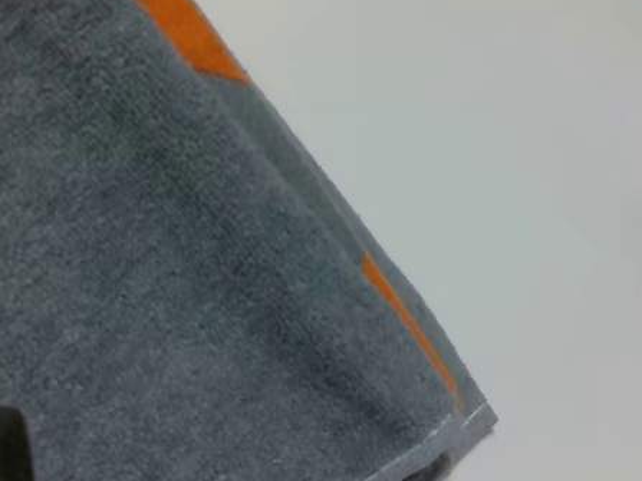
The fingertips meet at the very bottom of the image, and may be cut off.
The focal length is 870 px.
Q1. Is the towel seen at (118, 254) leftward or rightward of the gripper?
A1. Left.

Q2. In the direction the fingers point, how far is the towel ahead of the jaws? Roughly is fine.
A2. Around 97 mm.

